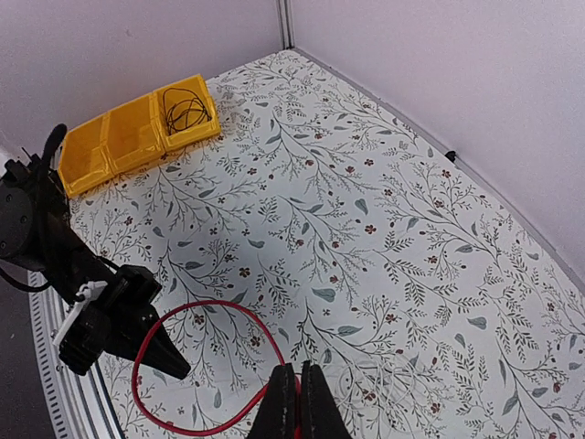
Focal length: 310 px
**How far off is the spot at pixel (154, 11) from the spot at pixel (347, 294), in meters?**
About 0.773 meters apart.

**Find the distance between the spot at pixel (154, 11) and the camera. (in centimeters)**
I'd say 60.8 centimeters.

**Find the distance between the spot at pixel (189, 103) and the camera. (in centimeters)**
It's 67.6 centimeters away.

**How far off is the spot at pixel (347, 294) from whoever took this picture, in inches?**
Looks like 16.4 inches.

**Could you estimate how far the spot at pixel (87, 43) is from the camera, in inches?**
The depth is 22.1 inches.

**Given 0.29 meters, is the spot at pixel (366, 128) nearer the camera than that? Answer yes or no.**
No.

